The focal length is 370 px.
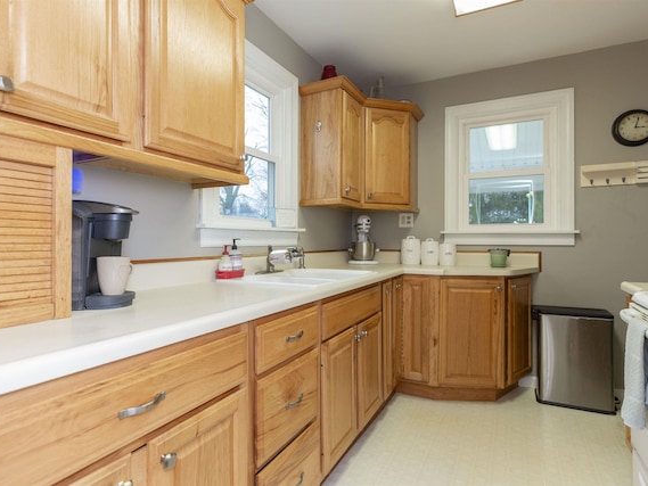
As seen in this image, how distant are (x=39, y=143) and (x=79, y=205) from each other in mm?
218

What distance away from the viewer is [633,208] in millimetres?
2606

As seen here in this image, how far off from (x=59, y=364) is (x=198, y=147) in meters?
0.87

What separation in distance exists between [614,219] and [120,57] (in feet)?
10.1

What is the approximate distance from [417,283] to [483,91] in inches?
66.0

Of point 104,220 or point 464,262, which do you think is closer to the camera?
point 104,220

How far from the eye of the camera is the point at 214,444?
3.09 feet

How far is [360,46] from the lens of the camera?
8.50 ft

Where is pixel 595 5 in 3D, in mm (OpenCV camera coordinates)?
(1562, -1375, 2197)

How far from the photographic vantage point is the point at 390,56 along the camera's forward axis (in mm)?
2744

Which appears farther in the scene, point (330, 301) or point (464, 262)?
point (464, 262)

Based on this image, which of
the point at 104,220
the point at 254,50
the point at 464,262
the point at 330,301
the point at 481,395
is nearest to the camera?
the point at 104,220

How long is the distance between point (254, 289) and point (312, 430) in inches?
22.8

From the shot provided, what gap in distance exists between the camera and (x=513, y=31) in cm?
245

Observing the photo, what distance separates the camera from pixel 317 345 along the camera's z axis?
4.79 feet

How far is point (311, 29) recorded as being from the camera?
7.72 feet

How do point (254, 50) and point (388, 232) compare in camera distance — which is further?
point (388, 232)

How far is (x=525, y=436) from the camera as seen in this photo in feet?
6.89

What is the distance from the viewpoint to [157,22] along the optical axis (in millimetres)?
1101

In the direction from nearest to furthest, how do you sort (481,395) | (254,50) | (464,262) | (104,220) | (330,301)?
1. (104,220)
2. (330,301)
3. (254,50)
4. (481,395)
5. (464,262)

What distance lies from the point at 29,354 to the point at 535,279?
306 cm

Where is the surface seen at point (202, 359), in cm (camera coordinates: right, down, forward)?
(-30, 28, 90)

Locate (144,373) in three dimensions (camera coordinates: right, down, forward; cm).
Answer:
(-37, 27, 75)
